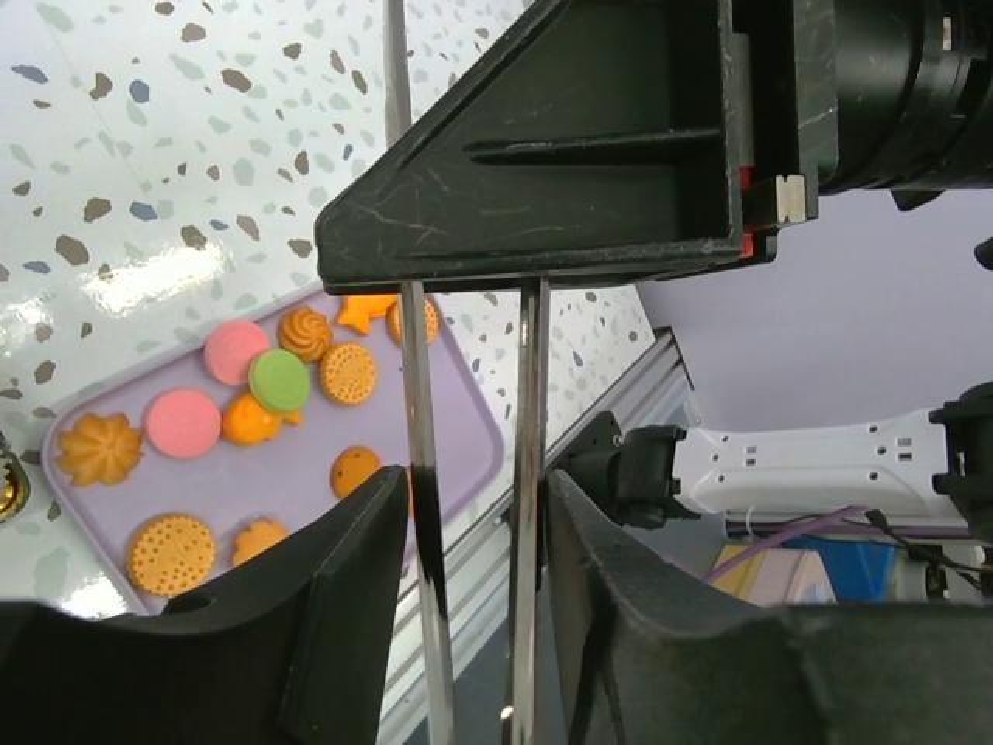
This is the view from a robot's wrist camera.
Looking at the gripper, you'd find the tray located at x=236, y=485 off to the left in this shot.
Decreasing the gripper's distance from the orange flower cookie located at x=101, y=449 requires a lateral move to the left.
